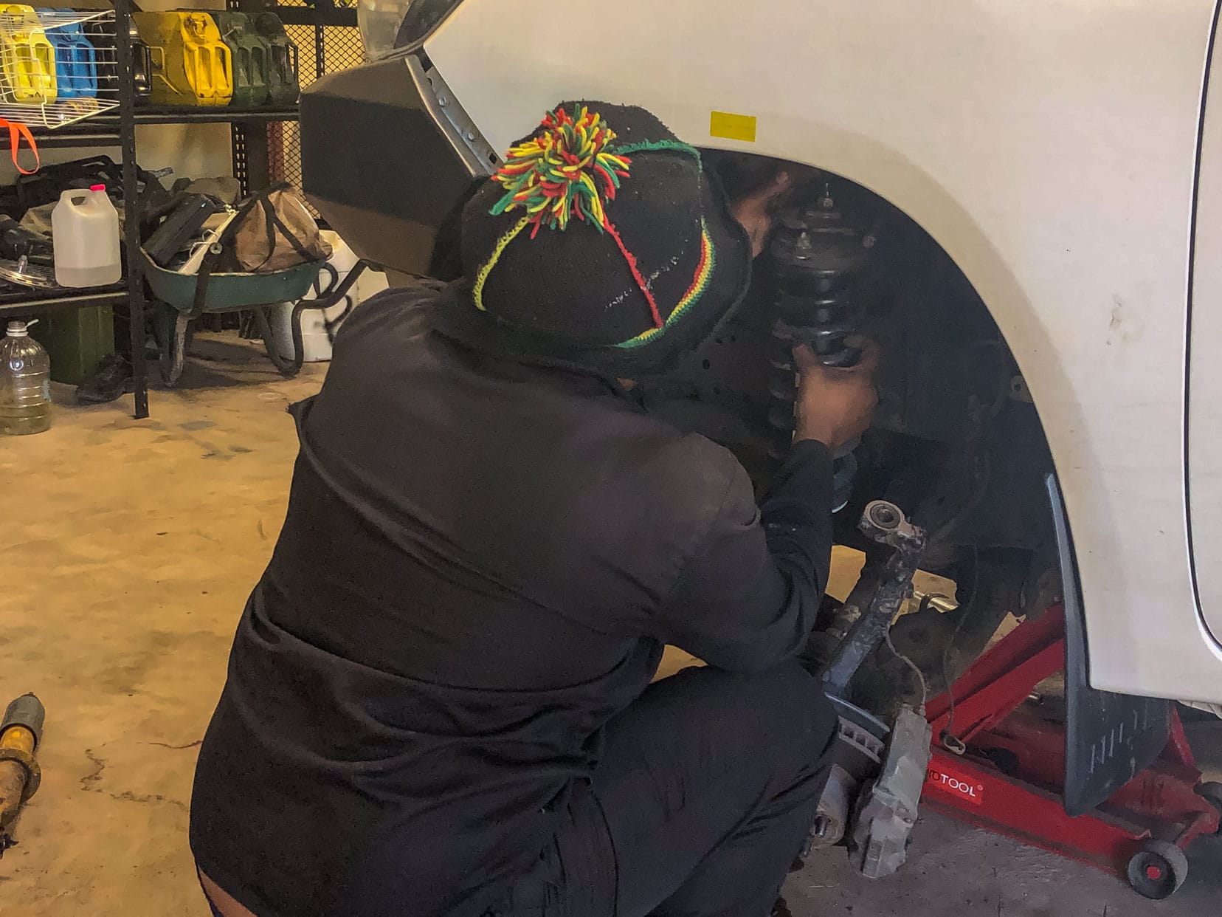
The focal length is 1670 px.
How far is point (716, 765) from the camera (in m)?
2.35
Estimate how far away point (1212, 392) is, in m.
2.17
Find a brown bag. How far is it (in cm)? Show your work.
Pixel: (277, 234)
Opposite edges: (234, 241), (316, 227)
Size in the image = √((316 - 234)² + (241 - 227)²) = 83 px
Actual size ≈ 23.2 cm
Distance from the camera = focal length × actual size / size in the image = 1670 × 23.2 / 83 = 466.8 cm
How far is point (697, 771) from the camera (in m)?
2.34
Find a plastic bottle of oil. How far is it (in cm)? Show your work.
Pixel: (85, 238)
Opposite edges: (83, 191), (88, 285)
Size in the image = √((88 - 83)² + (285 - 191)²) = 94 px
Actual size ≈ 24.6 cm
Distance from the camera = focal length × actual size / size in the image = 1670 × 24.6 / 94 = 437.0 cm
